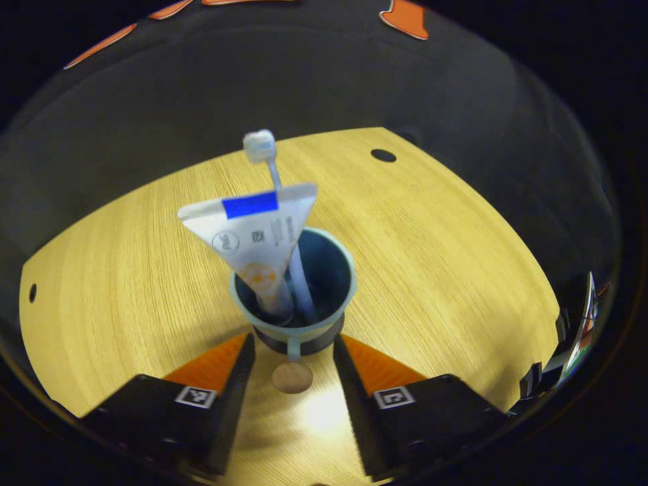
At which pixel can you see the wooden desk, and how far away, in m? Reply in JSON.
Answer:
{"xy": [431, 270], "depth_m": 0.288}

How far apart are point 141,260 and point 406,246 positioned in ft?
1.33

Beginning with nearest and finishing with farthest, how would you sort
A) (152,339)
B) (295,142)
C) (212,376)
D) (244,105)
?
(212,376) < (152,339) < (244,105) < (295,142)

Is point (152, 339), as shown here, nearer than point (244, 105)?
Yes

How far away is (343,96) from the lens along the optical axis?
33.7cm

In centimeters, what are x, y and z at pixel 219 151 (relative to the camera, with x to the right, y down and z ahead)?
(-18.5, -19.4, 32.9)

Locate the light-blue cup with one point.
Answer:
[295,290]

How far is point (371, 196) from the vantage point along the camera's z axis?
0.35m

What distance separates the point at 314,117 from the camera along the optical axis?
1.187ft

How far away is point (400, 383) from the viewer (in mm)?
71

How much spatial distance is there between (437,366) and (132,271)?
1.509 ft

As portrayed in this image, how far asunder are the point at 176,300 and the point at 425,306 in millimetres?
329

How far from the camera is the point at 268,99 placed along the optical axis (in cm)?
27.9

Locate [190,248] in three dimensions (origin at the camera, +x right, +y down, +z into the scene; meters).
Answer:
(-0.190, 0.009, 0.265)

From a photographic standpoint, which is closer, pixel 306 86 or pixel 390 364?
pixel 390 364

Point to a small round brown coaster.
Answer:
(292, 377)

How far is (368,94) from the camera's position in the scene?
349mm

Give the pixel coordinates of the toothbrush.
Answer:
[260, 147]

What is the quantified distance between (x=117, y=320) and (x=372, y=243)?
40.3 cm

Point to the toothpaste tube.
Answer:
(253, 233)

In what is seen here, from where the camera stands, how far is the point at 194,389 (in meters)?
0.05

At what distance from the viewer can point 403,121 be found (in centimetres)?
47.4
